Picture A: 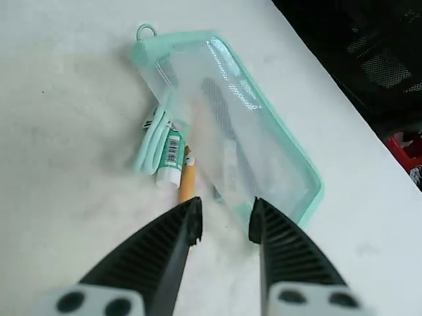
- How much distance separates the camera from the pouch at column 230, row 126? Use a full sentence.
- Along the camera's viewing axis, the pouch at column 230, row 126 is 11.9 inches out.
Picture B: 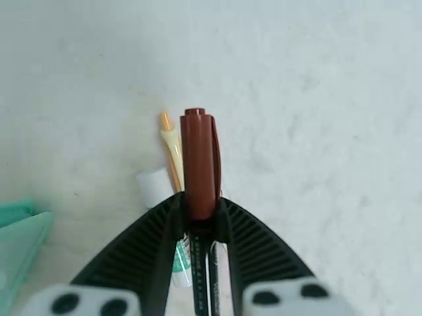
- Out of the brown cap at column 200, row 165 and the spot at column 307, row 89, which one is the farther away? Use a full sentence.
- Of the brown cap at column 200, row 165 and the spot at column 307, row 89, the camera is farther from the spot at column 307, row 89.
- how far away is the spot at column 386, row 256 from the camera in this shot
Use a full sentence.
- The camera is separated from the spot at column 386, row 256 by 8.3 inches.
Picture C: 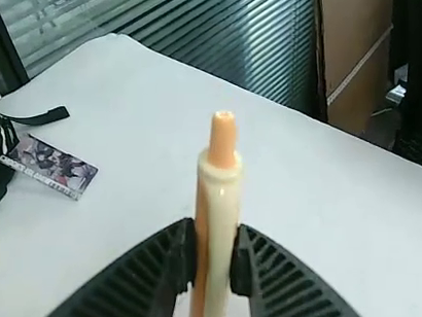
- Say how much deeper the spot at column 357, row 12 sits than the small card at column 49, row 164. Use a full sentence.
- In this image, the spot at column 357, row 12 is behind the small card at column 49, row 164 by roughly 30.8 inches.
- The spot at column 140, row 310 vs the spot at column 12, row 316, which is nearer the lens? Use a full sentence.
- Weighing the spot at column 140, row 310 against the spot at column 12, row 316 for camera distance, the nearer is the spot at column 140, row 310.
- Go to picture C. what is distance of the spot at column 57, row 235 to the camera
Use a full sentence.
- The camera sees the spot at column 57, row 235 at a depth of 20.1 inches.
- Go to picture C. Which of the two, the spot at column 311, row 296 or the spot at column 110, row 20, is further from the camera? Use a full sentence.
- Between the spot at column 311, row 296 and the spot at column 110, row 20, the greater distance from the camera belongs to the spot at column 110, row 20.
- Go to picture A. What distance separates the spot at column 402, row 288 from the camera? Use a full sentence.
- Looking through the camera, the spot at column 402, row 288 is about 14.3 inches away.
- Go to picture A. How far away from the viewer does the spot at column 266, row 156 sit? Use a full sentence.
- The depth of the spot at column 266, row 156 is 12.5 inches.
